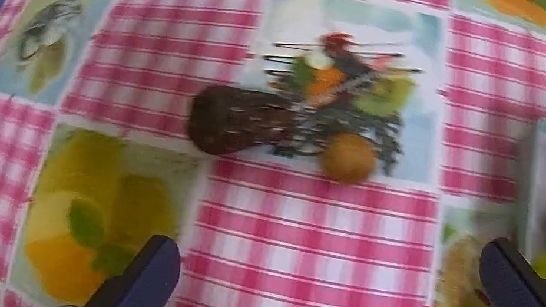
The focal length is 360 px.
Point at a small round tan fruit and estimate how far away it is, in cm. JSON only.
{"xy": [348, 158], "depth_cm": 17.4}
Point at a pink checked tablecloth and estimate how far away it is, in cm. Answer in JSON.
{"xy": [297, 247], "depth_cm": 17.5}
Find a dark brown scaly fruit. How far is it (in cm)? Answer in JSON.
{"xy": [235, 124], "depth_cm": 17.2}
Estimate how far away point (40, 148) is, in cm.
18.7
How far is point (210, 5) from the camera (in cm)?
23.3
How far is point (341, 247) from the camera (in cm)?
17.5
